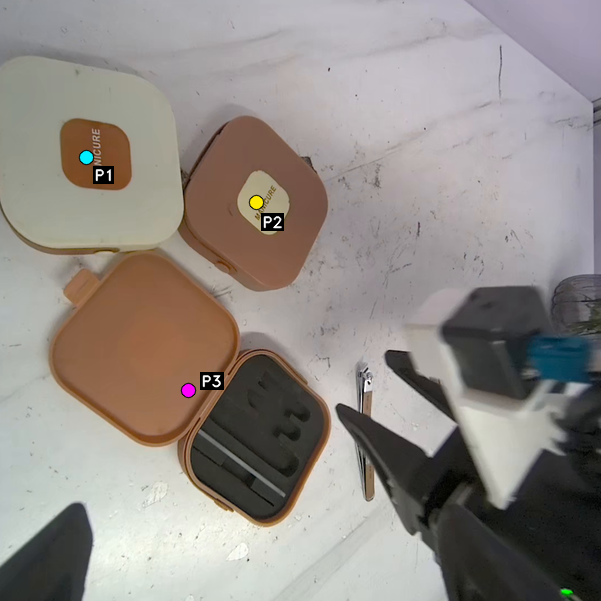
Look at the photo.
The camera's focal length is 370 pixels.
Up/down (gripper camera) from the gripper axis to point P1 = up
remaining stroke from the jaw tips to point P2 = 23cm
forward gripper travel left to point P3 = 16cm
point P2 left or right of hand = left
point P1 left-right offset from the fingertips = left 11cm
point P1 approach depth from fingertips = 19cm
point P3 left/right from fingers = left 6cm
